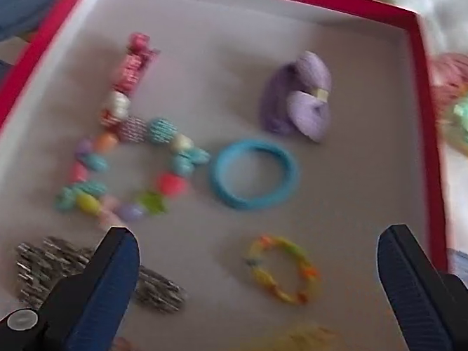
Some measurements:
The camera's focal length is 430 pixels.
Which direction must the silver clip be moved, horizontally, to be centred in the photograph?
right

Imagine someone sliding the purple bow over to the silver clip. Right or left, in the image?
left

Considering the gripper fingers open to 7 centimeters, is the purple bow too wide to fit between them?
no

